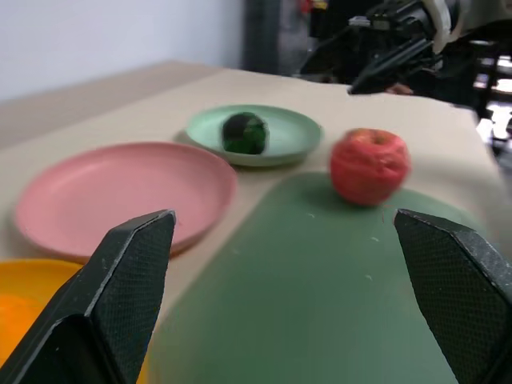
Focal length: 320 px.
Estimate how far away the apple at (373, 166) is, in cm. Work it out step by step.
Real size: about 7.4 cm
Opposite edges: (330, 166), (410, 166)
Apparent size = 410 - 330 = 80 px
Distance = focal length * real size / apparent size = 320 * 7.4 / 80 = 29.6 cm
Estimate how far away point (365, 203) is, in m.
0.309
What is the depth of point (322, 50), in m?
0.327
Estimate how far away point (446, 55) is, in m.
0.292
